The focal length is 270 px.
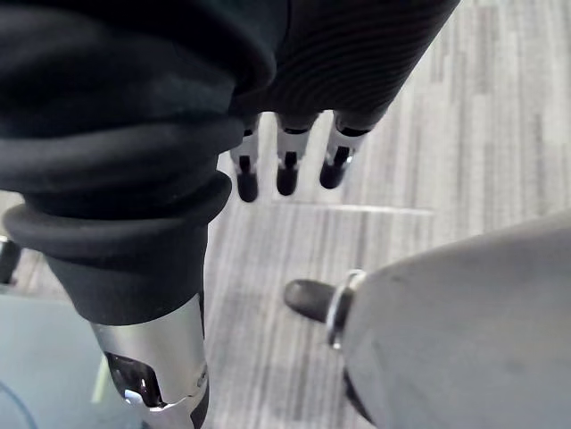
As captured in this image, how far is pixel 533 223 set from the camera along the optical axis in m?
0.095

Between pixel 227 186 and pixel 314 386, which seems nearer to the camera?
pixel 227 186

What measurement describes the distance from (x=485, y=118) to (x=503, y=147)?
0.218 ft

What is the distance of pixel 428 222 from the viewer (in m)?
0.492

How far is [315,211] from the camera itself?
0.551 meters

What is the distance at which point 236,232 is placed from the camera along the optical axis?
58.3 cm

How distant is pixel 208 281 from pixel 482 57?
2.387 feet

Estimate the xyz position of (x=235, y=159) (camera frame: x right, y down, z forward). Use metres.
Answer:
(-0.022, -0.034, 0.142)

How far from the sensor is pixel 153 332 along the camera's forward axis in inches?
2.77

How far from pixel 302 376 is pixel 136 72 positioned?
52.4cm

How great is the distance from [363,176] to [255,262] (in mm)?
280

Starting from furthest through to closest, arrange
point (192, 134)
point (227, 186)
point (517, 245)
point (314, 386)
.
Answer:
point (314, 386) → point (517, 245) → point (227, 186) → point (192, 134)

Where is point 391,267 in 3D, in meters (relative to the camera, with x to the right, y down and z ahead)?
(0.068, 0.026, 0.163)

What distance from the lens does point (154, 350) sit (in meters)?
0.074

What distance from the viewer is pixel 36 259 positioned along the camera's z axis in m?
0.705

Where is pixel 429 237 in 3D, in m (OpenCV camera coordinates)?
(0.271, 0.023, 0.484)

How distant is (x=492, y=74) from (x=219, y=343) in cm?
75.5

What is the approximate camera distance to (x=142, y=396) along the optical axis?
0.081 m

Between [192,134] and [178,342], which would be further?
[178,342]

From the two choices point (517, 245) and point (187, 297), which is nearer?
point (187, 297)

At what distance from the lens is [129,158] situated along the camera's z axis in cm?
4.4

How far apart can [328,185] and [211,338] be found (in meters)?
0.471

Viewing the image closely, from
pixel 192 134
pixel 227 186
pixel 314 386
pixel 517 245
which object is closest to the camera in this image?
pixel 192 134
